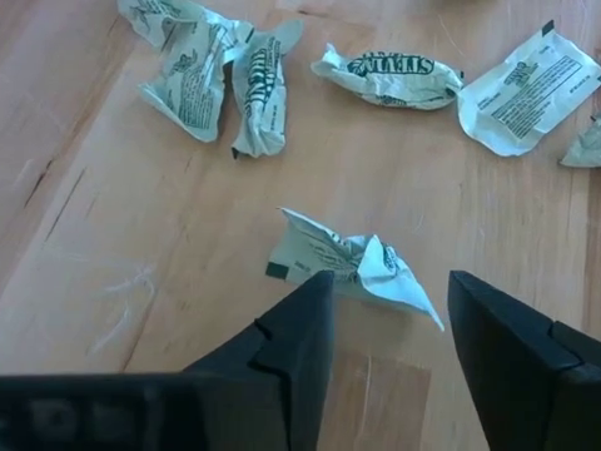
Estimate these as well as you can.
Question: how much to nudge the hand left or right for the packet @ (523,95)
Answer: Best guess: 1.9 in to the right.

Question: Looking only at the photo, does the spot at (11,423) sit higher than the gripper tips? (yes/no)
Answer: No.

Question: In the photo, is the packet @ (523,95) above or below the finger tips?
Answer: The packet @ (523,95) appears above the finger tips in the photo.

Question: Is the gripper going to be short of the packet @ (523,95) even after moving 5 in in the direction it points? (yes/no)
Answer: No

